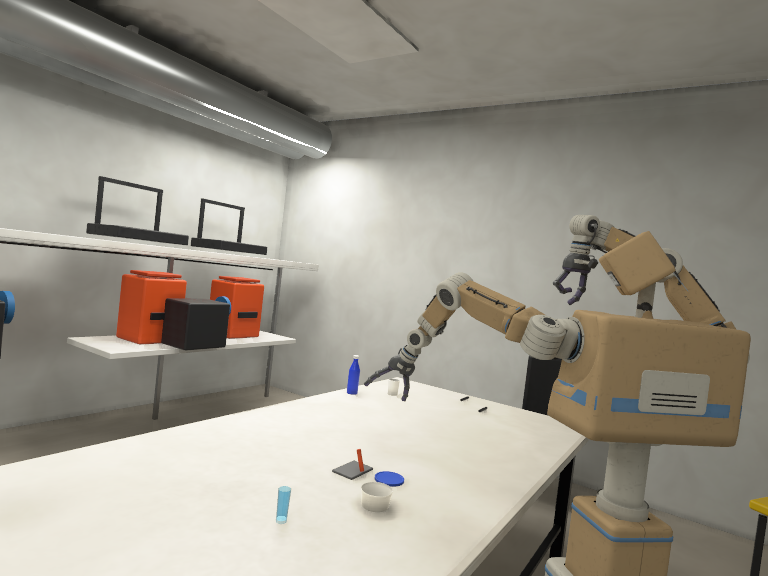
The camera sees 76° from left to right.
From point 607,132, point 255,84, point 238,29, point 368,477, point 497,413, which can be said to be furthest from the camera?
point 255,84

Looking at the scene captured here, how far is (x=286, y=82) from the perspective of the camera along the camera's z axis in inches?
168.13

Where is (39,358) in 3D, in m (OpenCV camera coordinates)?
(-2.604, 0.533, 3.688)

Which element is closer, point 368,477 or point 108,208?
point 368,477

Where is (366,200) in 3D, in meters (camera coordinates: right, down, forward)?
(-0.178, -0.888, 4.954)

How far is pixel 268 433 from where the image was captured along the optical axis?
2010 millimetres

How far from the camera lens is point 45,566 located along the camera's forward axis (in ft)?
3.46

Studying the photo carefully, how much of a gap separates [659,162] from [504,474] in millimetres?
2784

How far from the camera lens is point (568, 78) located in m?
3.54

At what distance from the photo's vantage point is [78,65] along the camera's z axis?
313.0cm

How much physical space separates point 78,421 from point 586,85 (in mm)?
4685

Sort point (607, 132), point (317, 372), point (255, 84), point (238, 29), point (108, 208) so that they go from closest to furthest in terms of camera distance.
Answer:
point (238, 29), point (607, 132), point (108, 208), point (255, 84), point (317, 372)

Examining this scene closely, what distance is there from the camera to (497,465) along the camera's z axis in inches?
76.78

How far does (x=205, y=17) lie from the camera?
3.25m

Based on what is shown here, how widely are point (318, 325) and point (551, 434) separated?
3207 mm

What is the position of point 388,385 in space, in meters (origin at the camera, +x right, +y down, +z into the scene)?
(0.026, 0.574, 2.872)

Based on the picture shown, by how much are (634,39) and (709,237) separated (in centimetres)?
142.6

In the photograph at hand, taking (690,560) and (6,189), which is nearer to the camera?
(690,560)

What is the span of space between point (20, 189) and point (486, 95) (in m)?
3.59

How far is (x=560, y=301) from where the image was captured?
387.6 centimetres

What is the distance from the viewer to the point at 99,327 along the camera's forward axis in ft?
13.22

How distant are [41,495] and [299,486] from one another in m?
0.71

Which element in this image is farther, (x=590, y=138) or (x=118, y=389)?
(x=118, y=389)
